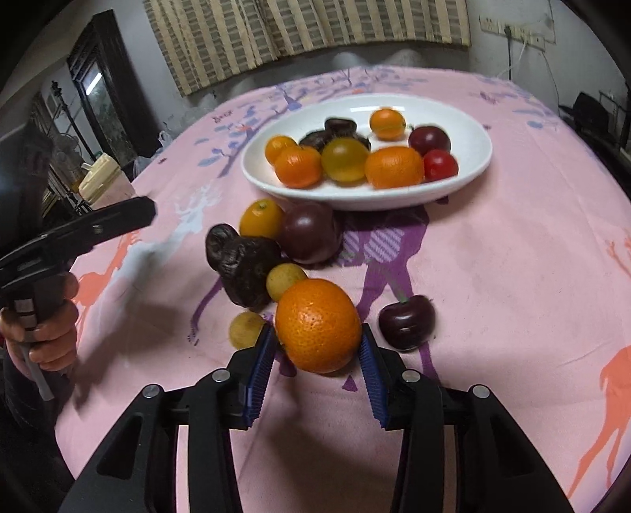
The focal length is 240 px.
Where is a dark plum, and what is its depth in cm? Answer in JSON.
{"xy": [312, 233], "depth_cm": 14.3}
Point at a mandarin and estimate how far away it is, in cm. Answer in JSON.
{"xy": [318, 326], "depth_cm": 9.6}
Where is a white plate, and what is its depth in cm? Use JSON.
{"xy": [465, 130], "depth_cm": 19.5}
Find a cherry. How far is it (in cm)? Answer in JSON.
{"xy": [406, 322], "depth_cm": 10.6}
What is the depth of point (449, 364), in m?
0.105
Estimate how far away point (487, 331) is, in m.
0.107
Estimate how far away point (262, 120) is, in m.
0.388
